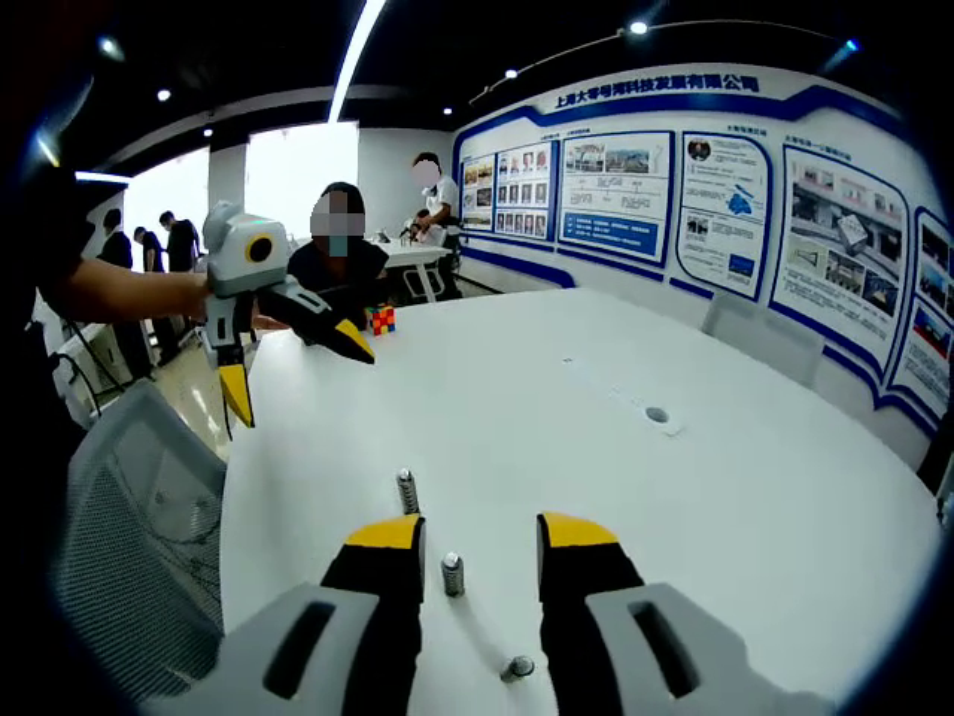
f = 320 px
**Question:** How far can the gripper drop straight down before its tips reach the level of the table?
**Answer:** approx. 0.144 m

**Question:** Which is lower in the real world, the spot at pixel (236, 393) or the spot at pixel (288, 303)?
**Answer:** the spot at pixel (236, 393)

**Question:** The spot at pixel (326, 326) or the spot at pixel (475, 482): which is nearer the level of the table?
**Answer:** the spot at pixel (475, 482)

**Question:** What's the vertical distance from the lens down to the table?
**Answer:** approx. 0.256 m

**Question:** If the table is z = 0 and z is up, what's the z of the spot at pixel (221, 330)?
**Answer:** approx. 0.191 m

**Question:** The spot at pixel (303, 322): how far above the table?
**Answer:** approx. 0.172 m

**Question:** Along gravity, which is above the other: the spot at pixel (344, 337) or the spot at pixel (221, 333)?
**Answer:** the spot at pixel (221, 333)

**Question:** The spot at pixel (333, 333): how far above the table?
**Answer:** approx. 0.163 m

